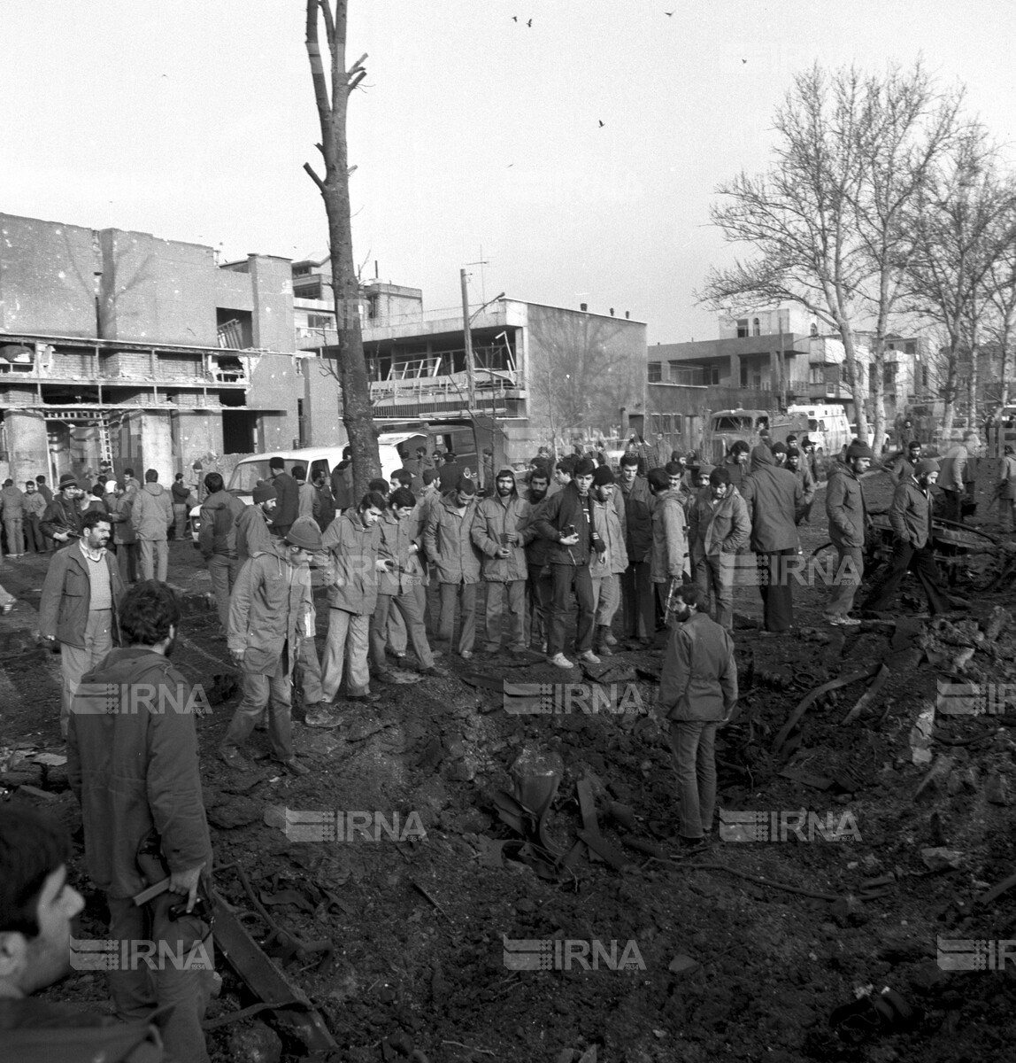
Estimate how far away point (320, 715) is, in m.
7.809
